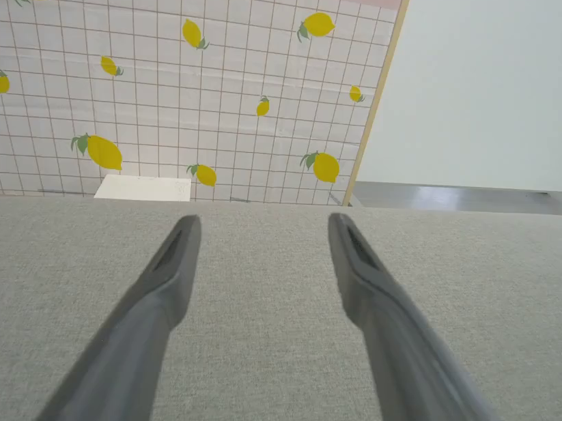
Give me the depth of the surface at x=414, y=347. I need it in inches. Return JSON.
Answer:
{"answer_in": 3.3}
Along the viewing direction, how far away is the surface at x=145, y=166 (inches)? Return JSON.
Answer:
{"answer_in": 33.8}
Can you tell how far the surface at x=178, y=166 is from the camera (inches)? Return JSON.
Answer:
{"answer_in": 34.6}
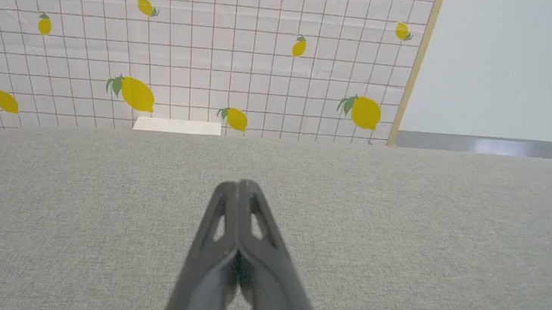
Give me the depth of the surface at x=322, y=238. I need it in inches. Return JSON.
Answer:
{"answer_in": 12.3}
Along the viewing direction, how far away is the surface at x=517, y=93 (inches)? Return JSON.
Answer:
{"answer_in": 48.9}
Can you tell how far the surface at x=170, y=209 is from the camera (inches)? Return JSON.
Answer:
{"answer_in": 12.4}
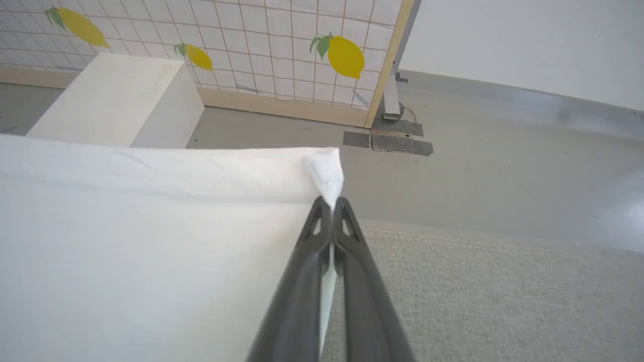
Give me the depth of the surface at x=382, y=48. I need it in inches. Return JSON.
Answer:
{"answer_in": 19.5}
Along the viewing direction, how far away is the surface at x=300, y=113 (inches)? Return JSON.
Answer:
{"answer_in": 26.9}
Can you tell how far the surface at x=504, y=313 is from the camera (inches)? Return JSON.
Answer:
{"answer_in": 6.1}
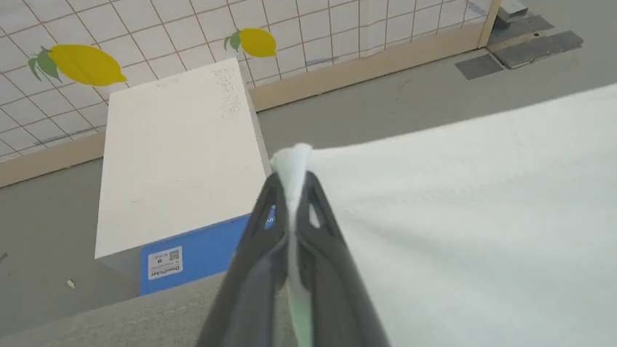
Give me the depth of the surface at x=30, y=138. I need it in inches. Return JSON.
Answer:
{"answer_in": 23.1}
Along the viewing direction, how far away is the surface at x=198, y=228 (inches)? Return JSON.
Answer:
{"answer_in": 16.4}
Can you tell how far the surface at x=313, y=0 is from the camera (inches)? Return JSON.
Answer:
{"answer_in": 21.2}
